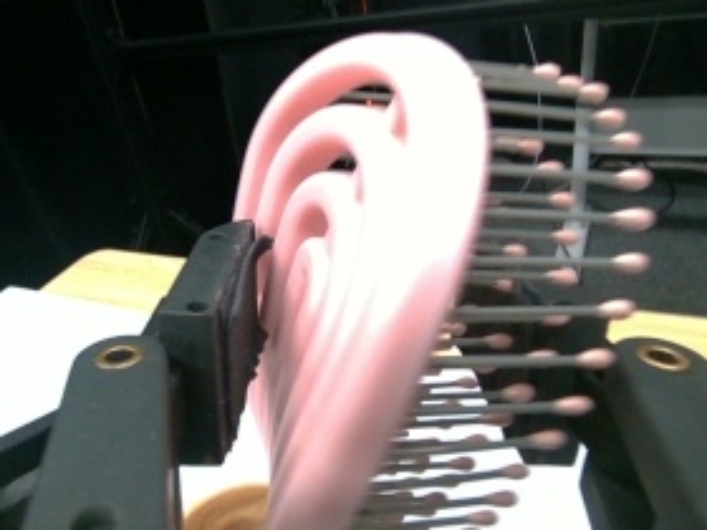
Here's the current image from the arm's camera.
range delta the surface at (41, 61) minus the surface at (104, 397):
111.1 cm
range delta the surface at (132, 220) minus the surface at (223, 1):
25.0 cm
range delta the surface at (61, 228) minus the surface at (8, 3):
19.9 cm
the surface at (29, 99) camera depth:
116.1 cm
